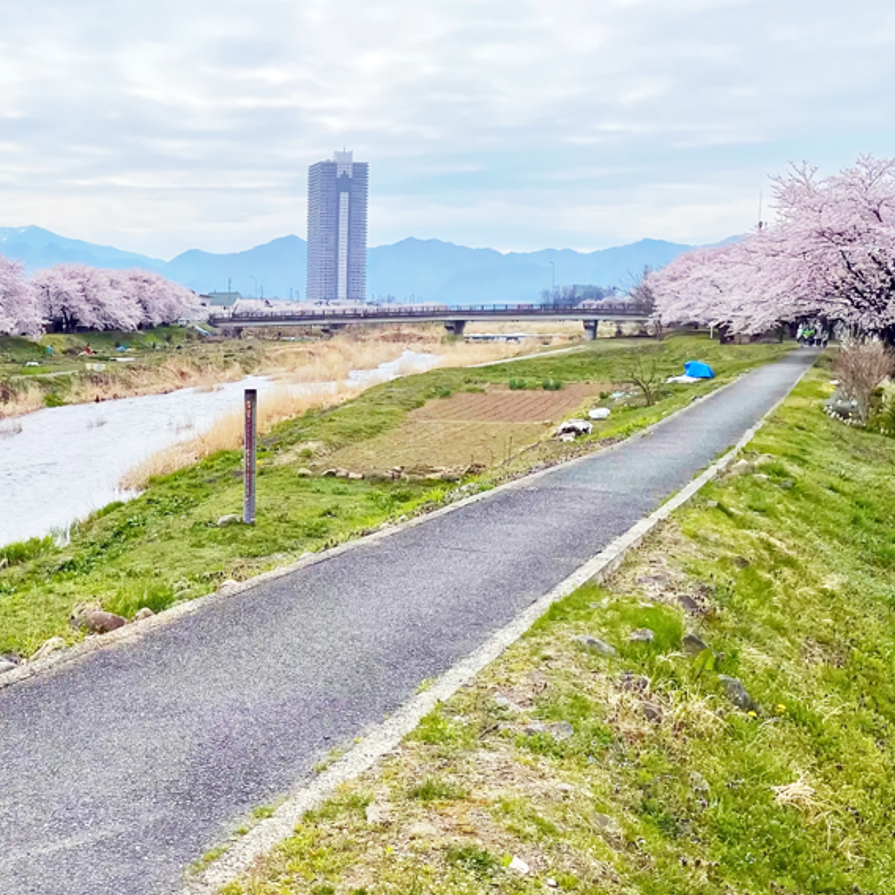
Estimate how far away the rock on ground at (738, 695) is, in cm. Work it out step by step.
Opposite edges: (723, 674), (749, 710)
Real span ≈ 35.5 cm
Span in pixels = sqrt((749 - 723)^2 + (710 - 674)^2) = 44 px
Focal length ≈ 990 px
Distance from the camera = focal length * real span / span in pixels = 990 * 35.5 / 44 = 798.8 cm
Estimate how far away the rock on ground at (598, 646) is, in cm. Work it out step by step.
Opposite edges: (576, 637), (616, 654)
Real span ≈ 35.6 cm
Span in pixels = sqrt((616 - 576)^2 + (654 - 637)^2) = 43 px
Distance from the camera = focal length * real span / span in pixels = 990 * 35.6 / 43 = 819.6 cm
